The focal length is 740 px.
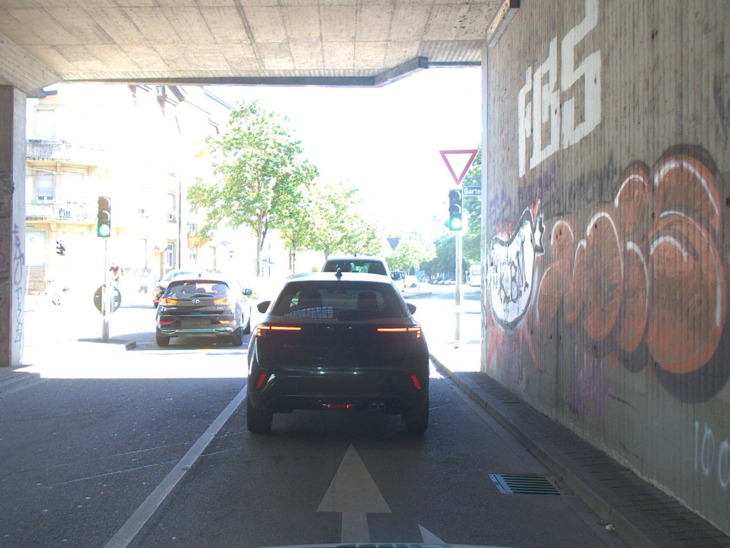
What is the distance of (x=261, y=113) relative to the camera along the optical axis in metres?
54.0

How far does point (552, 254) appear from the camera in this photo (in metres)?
7.82

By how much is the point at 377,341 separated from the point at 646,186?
254cm

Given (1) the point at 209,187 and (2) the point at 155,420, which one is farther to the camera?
(1) the point at 209,187

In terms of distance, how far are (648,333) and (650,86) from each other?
67.5 inches

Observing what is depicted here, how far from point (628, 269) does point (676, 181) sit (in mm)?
1005

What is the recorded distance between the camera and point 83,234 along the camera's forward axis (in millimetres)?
43989

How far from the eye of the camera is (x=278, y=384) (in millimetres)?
6576

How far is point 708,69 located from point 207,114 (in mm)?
59079

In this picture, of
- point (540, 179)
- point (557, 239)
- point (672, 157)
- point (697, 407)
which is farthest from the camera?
point (540, 179)

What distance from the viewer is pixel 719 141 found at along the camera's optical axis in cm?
441

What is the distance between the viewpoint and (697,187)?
4.67 meters

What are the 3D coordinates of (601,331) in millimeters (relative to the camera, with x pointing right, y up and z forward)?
(2046, -477, 6415)

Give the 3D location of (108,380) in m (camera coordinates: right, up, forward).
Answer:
(-3.65, -1.44, 10.45)

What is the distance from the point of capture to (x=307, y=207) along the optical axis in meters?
53.1

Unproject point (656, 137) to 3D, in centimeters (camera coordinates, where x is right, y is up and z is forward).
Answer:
(210, 94, 532)

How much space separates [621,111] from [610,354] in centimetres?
191

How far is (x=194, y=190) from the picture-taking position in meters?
51.5

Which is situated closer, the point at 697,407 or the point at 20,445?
the point at 697,407

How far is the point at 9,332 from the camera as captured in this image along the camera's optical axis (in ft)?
35.6

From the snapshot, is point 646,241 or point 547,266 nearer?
point 646,241

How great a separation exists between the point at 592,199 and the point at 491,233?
14.5 feet

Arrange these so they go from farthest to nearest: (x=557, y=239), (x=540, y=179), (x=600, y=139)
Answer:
(x=540, y=179) > (x=557, y=239) > (x=600, y=139)
